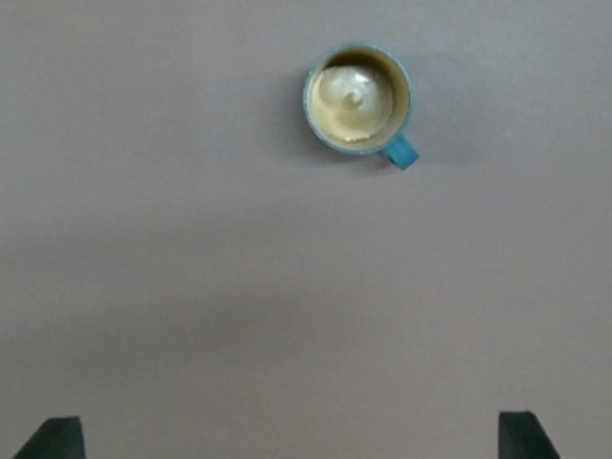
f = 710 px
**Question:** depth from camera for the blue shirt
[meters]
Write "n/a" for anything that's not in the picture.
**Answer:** n/a

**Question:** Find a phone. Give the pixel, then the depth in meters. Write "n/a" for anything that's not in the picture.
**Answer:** n/a

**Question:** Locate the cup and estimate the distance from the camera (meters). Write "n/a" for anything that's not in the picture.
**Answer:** x=358, y=102, 0.602 m

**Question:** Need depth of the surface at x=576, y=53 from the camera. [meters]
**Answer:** 0.591

